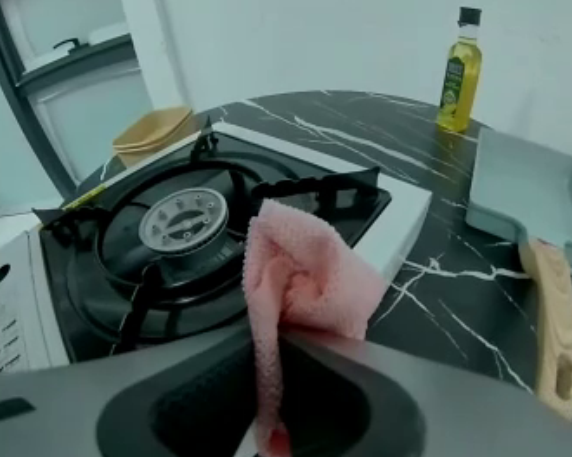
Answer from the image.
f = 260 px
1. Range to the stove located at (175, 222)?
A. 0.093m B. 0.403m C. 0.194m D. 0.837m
C
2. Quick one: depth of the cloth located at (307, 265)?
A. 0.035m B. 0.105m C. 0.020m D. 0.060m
B
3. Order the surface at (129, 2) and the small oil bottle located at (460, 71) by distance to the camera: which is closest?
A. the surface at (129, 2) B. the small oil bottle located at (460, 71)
B
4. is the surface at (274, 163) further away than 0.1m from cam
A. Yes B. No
A
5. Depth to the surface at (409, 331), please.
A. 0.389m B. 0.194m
B
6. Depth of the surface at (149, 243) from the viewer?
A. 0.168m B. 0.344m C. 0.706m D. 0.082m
A
